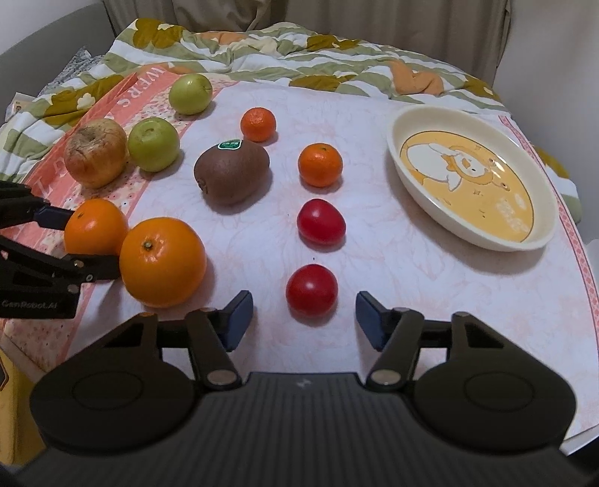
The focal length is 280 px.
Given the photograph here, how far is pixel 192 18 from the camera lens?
104.5cm

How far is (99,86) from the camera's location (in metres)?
0.705

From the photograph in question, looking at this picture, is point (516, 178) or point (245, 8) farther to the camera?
point (245, 8)

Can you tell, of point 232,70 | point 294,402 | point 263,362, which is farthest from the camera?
point 232,70

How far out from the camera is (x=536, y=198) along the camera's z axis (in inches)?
8.97

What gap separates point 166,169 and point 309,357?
219 millimetres

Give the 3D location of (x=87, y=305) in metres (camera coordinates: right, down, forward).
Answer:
(-0.168, 0.059, 0.165)

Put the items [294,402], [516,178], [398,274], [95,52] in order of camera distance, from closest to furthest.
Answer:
[294,402], [398,274], [516,178], [95,52]

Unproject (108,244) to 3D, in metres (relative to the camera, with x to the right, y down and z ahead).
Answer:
(-0.141, 0.011, 0.168)

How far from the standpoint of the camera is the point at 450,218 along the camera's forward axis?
0.595 ft

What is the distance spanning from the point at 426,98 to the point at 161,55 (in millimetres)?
962

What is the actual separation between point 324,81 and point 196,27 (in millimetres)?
957

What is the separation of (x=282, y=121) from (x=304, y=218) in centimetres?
15.9

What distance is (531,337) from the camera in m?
0.156

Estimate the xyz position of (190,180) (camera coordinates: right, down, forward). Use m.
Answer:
(-0.104, -0.046, 0.243)

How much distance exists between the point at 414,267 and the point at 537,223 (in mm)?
159

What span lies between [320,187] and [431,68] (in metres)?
1.058

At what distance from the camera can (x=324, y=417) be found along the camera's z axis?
45 millimetres

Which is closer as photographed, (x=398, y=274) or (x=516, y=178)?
(x=398, y=274)

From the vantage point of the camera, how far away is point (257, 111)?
0.859 ft

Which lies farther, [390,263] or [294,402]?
[390,263]

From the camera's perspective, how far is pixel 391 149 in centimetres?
22.2

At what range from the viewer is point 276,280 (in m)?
0.187
